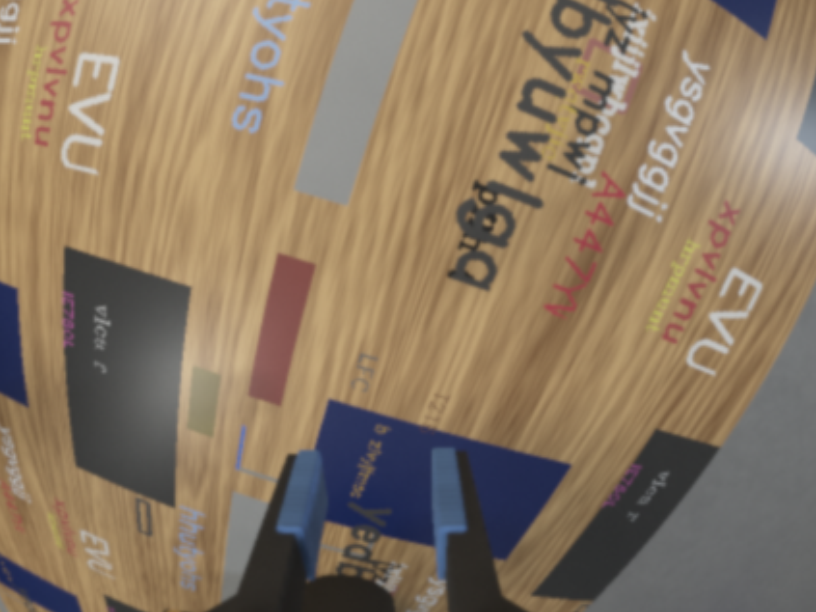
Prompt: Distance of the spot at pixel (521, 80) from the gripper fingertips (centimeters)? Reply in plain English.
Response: Something like 13.7 centimetres.

